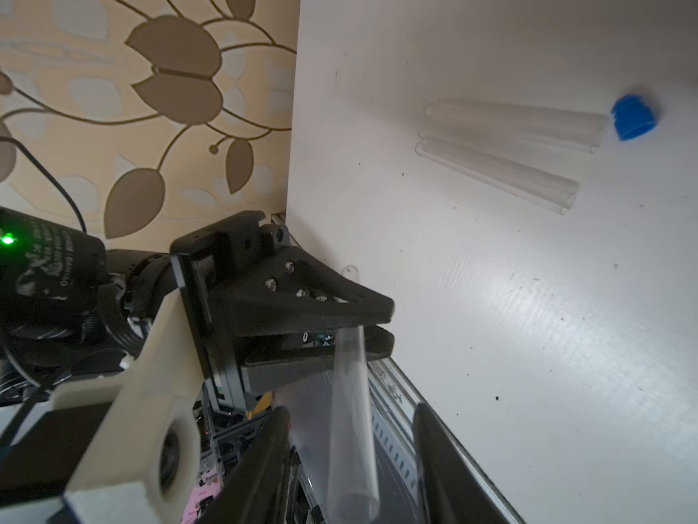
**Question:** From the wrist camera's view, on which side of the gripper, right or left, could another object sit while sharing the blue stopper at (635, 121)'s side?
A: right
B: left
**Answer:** A

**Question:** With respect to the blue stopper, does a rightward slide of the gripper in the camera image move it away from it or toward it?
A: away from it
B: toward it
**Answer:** B

